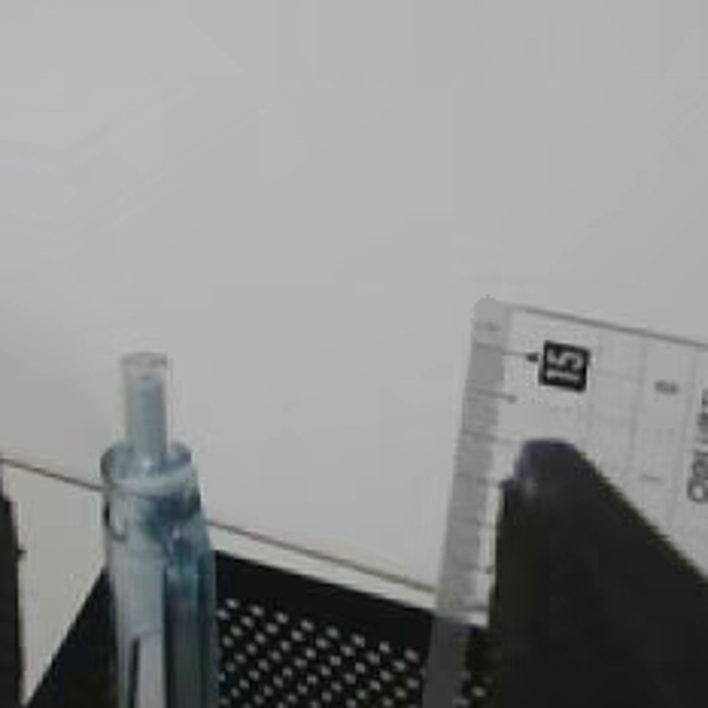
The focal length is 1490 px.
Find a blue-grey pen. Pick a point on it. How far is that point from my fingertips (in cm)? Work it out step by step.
Where the fingertips would meet: pixel (249, 489), depth ≈ 12.1 cm
Blue-grey pen: pixel (159, 584), depth ≈ 16.8 cm
Ahead = object depth − fingertip depth = 16.8 − 12.1 = 4.7 cm
Right of the fingertips ≈ -1.1 cm
Down from the fingertips ≈ 2.0 cm
Total distance = √(ahead² + right² + down²) = √(4.7² + (-1.1)² + 2.0²) = 5.2 cm
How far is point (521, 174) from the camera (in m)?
0.396
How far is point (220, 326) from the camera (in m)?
0.360
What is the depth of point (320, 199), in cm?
39.5
